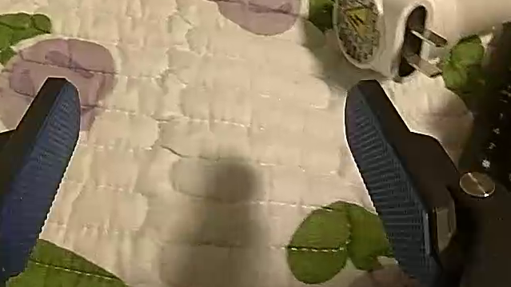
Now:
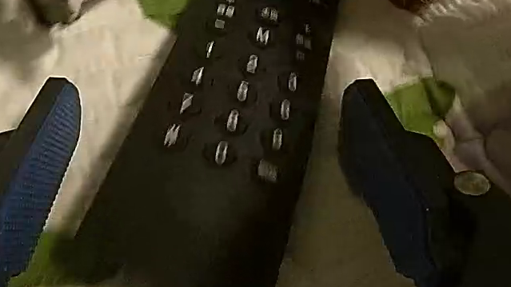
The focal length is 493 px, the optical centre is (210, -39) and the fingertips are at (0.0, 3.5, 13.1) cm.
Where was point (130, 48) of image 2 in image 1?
[438, 106]
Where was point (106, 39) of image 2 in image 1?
[423, 97]
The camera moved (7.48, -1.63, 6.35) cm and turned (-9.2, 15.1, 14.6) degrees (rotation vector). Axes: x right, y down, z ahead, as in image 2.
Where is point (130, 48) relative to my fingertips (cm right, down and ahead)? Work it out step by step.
Match in image 1: (438, 106)
Lens distortion: too large to triangulate
Depth by eye ≈ 14.3 cm
Right of the camera = (x - centre x) × depth / focal length = (130 - 210) × 14.3 / 493 = -2.3 cm
Down from the camera = (y - centre y) × depth / focal length = (48 - (-39)) × 14.3 / 493 = 2.5 cm
From the fingertips = (right, down, depth) - fingertips = (-2.3, 2.5, 14.3) - (0.0, 3.5, 13.1) = (-2.3, -1.0, 1.2) cm
Would the fingertips close on that exact spot? maybe
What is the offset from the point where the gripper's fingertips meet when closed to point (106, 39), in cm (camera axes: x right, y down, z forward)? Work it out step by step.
Match in image 1: (423, 97)
Lens distortion: too large to triangulate
Depth by eye ≈ 14.4 cm
Right of the camera = (x - centre x) × depth / focal length = (106 - 210) × 14.4 / 493 = -3.0 cm
Down from the camera = (y - centre y) × depth / focal length = (39 - (-39)) × 14.4 / 493 = 2.3 cm
From the fingertips = (right, down, depth) - fingertips = (-3.0, 2.3, 14.4) - (0.0, 3.5, 13.1) = (-3.0, -1.2, 1.3) cm
Would the fingertips close on that exact spot? no
